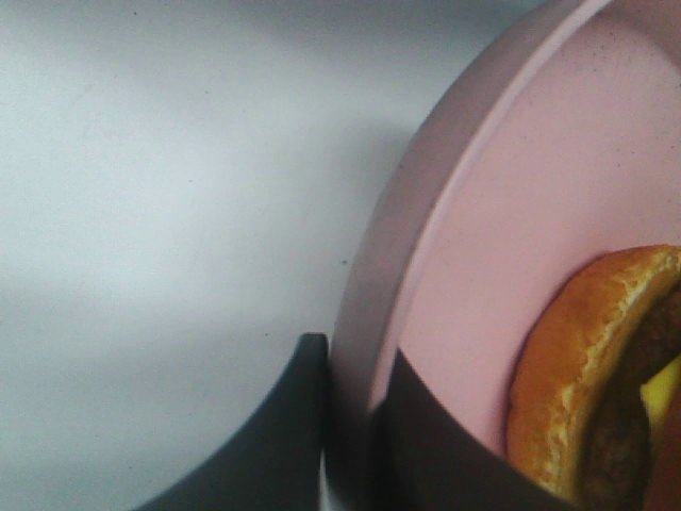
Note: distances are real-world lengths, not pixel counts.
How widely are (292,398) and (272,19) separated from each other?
0.178 m

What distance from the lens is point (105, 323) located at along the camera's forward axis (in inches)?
7.69

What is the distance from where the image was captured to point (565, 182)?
0.142m

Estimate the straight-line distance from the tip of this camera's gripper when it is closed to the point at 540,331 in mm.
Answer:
63

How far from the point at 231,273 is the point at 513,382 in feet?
0.397

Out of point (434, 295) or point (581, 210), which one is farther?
point (581, 210)

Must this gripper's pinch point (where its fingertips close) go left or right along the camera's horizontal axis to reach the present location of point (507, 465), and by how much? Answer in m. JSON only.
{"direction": "right", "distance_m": 0.022}

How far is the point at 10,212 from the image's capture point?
17.5 cm

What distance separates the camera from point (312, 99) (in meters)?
0.236

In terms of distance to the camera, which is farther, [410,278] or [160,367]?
[160,367]

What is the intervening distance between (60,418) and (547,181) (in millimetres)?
180

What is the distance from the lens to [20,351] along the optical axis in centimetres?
18.0

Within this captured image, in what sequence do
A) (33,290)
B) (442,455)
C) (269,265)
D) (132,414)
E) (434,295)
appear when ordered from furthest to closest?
(269,265) → (132,414) → (33,290) → (434,295) → (442,455)

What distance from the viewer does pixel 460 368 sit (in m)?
0.136

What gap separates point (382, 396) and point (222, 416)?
15.8 centimetres

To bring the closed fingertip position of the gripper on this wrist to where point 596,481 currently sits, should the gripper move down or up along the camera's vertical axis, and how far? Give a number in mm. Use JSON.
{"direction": "down", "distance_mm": 32}

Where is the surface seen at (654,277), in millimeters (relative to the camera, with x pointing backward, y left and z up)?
(-142, -83, -11)

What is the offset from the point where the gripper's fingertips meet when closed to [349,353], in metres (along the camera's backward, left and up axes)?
(0.029, -0.001, 0.011)

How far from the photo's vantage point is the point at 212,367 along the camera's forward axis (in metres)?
0.222

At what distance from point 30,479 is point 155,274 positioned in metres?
0.081

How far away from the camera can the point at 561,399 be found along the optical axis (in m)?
0.138

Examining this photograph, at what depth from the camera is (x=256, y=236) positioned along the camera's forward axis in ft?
0.744

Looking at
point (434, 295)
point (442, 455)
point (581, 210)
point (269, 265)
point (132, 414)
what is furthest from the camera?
point (269, 265)

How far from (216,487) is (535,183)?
10.7 cm

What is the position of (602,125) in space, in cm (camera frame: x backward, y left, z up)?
(-14.1, -6.9, 2.9)

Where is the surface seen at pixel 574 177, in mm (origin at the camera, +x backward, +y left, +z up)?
(-143, -62, 15)
